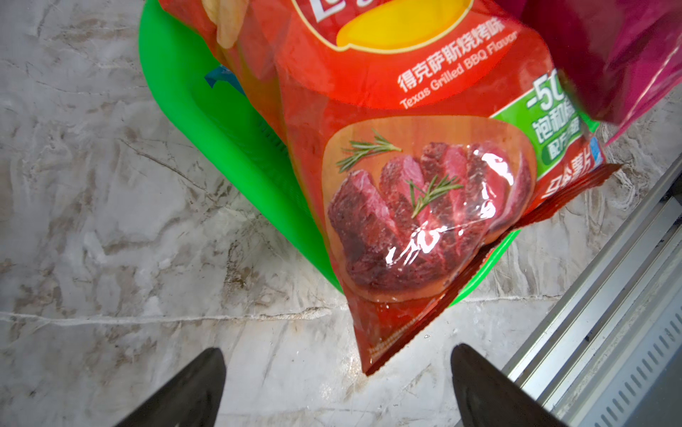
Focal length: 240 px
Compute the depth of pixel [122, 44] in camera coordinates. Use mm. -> 230 millimeters.
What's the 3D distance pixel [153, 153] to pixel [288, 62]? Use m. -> 0.197 meters.
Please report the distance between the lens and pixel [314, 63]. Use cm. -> 9.9 centimeters.
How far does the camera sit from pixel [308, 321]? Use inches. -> 9.0 inches.
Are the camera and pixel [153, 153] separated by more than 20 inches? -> No.
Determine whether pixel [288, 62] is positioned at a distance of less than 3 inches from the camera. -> No.
